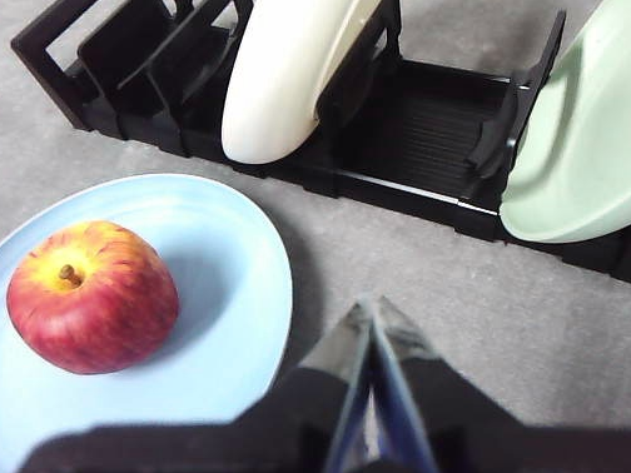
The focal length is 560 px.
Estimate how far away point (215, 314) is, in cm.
30.9
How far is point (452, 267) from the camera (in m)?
0.311
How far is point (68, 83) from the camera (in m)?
0.392
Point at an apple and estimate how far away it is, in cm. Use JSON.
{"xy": [92, 294], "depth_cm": 25.3}
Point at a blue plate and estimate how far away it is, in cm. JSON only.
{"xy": [219, 245], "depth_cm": 33.3}
